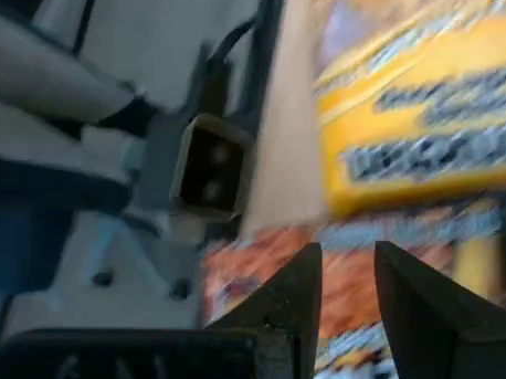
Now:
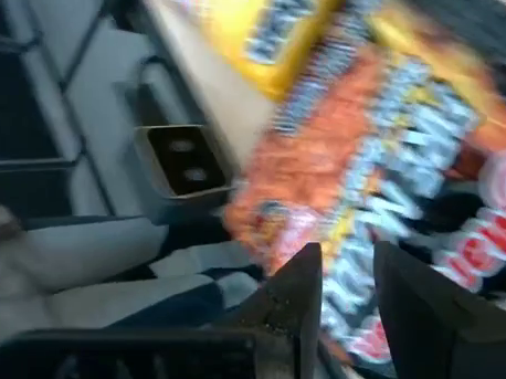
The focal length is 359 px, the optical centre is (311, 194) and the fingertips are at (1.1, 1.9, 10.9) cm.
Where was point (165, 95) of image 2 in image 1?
[237, 79]
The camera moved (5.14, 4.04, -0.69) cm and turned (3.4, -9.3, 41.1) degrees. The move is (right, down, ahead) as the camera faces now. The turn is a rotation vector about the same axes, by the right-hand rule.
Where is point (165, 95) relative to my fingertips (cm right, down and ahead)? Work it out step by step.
Same point in image 1: (237, 79)
Lens distortion: small
Corrected for the turn = (237, 79) rotated by (-3.4, 9.3, -41.1) degrees = (245, 157)
Disparity in x = 245 - 165 = 80 px
Pixels from centre = 245 - 311 = -66 px
Depth = (focal length × move right - pixels from centre × move ahead) / disparity = (359 × 5.14 - (-66) × (-0.69)) / 80 = (1845.26 - 45.54) / 80 = 1799.72 / 80 = 22.5 cm
Right of the camera = (x - centre x) × depth / focal length = (165 - 311) × 22.5 / 359 = -9.2 cm
Down from the camera = (y - centre y) × depth / focal length = (95 - 194) × 22.5 / 359 = -6.2 cm
From the fingertips = (right, down, depth) - fingertips = (-9.2, -6.2, 22.5) - (1.1, 1.9, 10.9) = (-10.3, -8.1, 11.6) cm
Between the fingers? no
